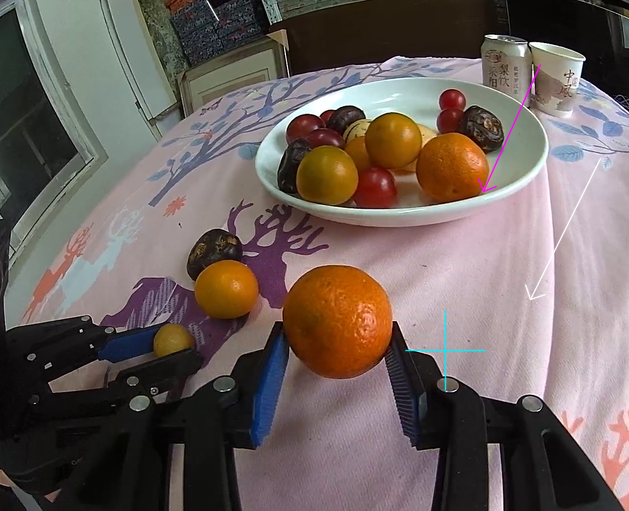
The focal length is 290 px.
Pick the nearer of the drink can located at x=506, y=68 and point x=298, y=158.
point x=298, y=158

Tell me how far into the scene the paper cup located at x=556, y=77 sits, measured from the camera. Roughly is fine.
0.19 m

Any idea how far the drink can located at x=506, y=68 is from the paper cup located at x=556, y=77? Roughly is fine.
0.06 m

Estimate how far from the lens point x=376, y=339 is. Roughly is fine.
0.10 m

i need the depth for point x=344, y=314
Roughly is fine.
0.09 m

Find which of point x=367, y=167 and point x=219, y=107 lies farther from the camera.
point x=219, y=107

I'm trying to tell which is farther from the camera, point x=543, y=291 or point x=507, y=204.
point x=507, y=204

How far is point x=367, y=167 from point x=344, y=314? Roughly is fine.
0.12 m

